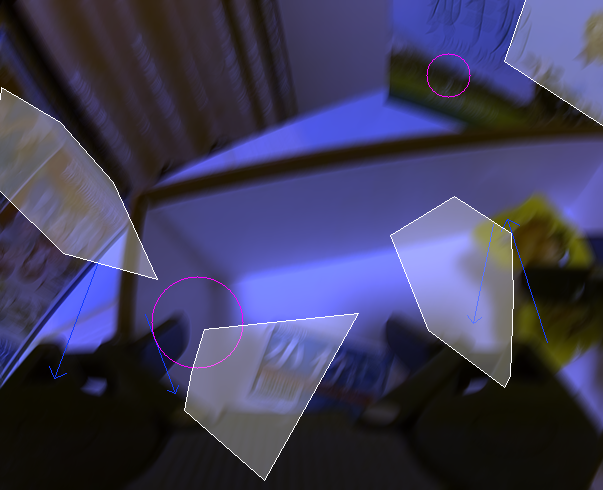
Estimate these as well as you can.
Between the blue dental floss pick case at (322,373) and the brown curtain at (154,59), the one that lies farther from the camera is the brown curtain.
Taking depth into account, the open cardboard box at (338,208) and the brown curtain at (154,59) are 107.5 centimeters apart.
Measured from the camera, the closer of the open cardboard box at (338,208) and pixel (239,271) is the open cardboard box at (338,208).
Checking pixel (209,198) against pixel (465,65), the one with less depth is pixel (209,198).
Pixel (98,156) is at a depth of 108.3 centimeters.
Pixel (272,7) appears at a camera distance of 87.5 centimeters.
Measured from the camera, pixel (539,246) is 14.5 centimeters away.
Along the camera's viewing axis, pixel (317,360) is 18.3 centimeters out.
